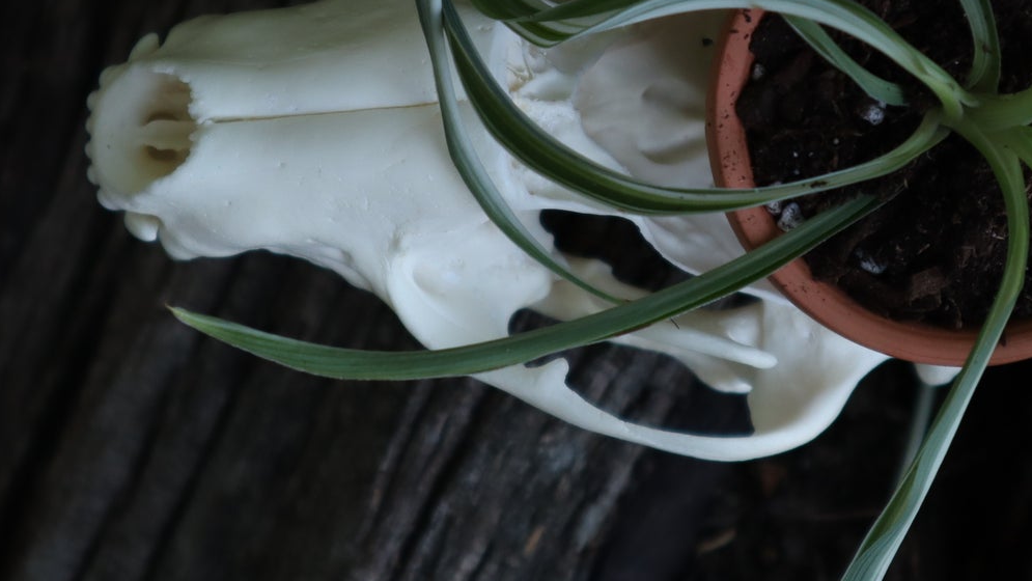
Say the depth of the animal skull. I need it in metres. Digits only.
Answer:
0.254
Give the depth of the terracotta pot relative to the camera. I need it in metres. Digits only.
Answer:
0.245
